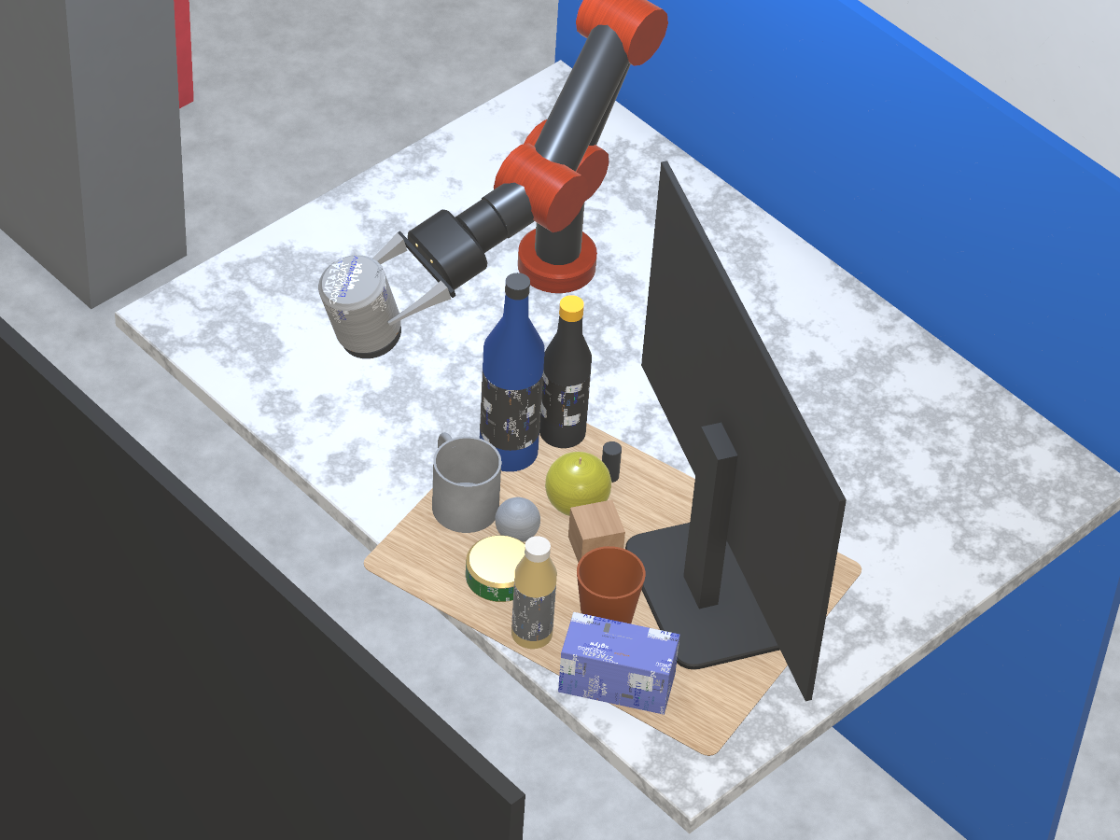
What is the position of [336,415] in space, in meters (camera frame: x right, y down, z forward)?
(-0.288, -0.005, 4.056)

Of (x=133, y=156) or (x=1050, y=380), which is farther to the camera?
(x=133, y=156)

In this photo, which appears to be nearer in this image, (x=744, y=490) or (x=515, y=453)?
(x=744, y=490)

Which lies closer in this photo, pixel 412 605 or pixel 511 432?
pixel 511 432

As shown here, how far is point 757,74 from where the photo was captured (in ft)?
13.858

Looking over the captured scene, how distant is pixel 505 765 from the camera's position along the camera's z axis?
189.24 inches

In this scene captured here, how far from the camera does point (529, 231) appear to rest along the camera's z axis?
14.145 feet

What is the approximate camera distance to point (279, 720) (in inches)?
142.20

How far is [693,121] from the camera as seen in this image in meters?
4.387

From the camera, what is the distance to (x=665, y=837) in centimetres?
472.9

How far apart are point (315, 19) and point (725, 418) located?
2526 millimetres

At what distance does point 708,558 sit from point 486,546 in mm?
283

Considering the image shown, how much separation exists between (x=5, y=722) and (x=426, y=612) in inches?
34.30

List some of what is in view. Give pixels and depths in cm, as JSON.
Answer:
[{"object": "monitor", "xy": [742, 467], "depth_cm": 365.6}, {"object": "bottle", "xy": [512, 380], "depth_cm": 388.0}]

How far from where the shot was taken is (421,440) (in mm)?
4035

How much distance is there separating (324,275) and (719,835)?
129.3cm

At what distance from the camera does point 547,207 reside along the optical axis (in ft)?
12.850

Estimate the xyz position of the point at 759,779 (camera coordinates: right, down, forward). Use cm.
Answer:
(23.5, 42.5, 371.8)
